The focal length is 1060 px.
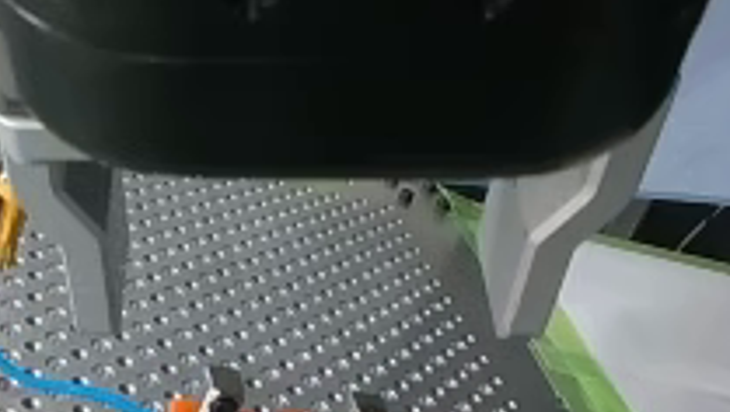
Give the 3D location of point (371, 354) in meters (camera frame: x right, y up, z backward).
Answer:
(0.004, -0.075, -0.537)

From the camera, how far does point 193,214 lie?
0.610 m

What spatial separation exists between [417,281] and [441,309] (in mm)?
29

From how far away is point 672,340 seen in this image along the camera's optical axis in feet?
2.304

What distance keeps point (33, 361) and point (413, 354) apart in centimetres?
20.7

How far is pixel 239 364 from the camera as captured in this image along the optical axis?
0.482 meters

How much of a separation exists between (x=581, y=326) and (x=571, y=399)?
0.349 feet

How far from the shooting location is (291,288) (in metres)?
0.571

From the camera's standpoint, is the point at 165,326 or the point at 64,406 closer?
the point at 64,406

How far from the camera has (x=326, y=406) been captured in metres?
0.478

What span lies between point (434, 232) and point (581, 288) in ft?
0.341

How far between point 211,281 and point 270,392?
0.096m

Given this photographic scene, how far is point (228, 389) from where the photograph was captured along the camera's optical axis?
159 mm

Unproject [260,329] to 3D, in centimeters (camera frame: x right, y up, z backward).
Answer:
(-5.1, -6.1, -52.0)

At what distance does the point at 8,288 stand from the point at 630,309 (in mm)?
425

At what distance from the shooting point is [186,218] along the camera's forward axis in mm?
604

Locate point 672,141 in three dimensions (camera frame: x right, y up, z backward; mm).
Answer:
(250, 52, -916)

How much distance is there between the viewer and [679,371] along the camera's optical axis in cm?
66.1

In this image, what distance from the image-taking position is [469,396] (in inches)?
21.02
